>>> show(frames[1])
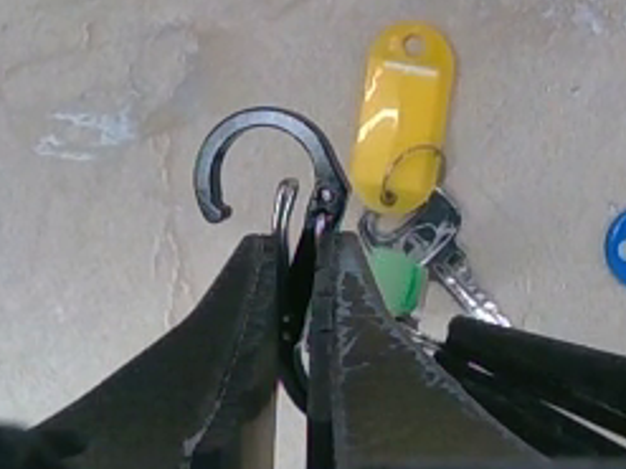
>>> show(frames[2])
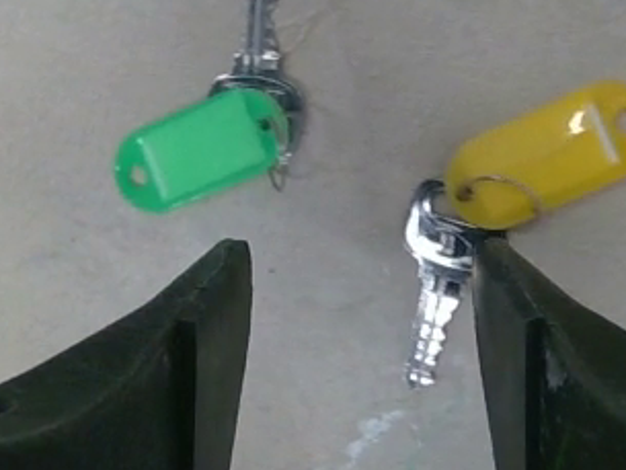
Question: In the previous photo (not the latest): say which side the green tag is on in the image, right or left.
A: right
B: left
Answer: A

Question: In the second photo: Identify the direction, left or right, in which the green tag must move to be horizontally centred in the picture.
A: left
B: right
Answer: B

